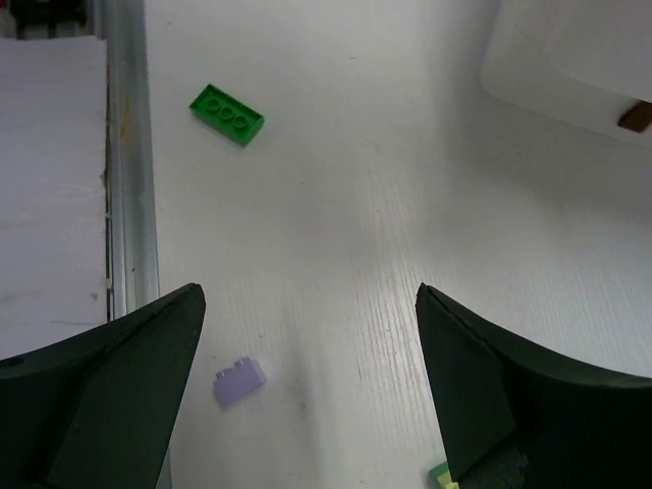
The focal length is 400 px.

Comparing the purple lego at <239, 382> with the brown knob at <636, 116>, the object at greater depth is the brown knob.
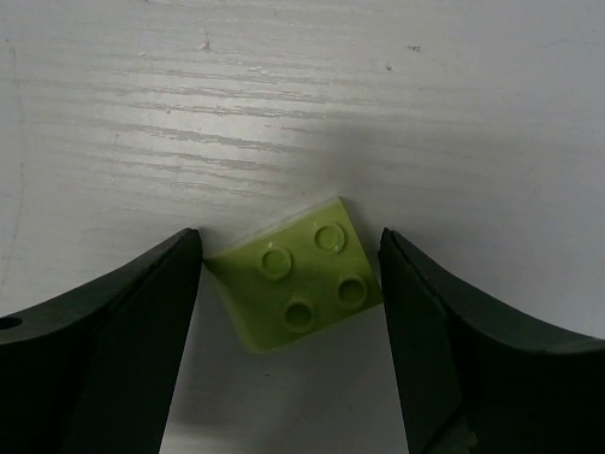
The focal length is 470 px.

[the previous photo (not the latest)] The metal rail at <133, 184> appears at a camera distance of 15 inches.
